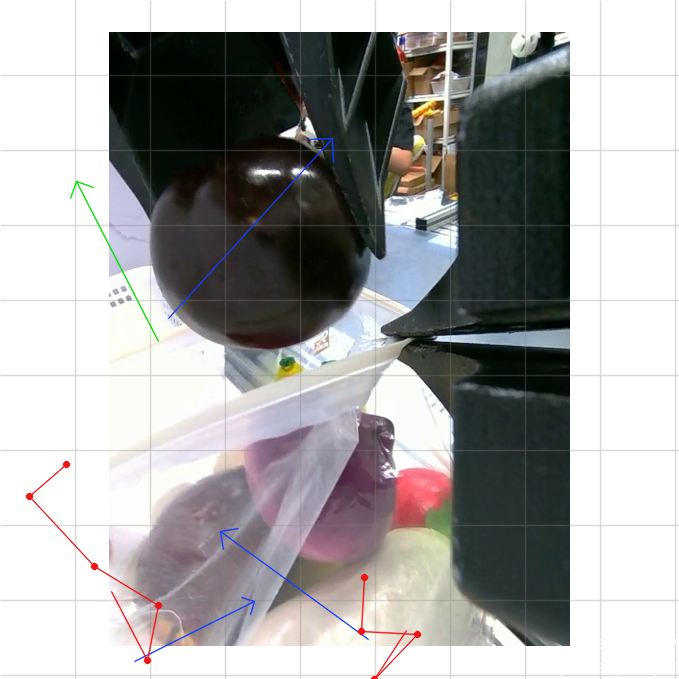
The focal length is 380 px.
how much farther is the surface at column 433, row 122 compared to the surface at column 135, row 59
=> 3943mm
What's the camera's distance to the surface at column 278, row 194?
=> 111mm
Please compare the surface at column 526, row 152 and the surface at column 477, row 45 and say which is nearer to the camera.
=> the surface at column 526, row 152
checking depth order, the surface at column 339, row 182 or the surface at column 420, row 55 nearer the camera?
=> the surface at column 339, row 182
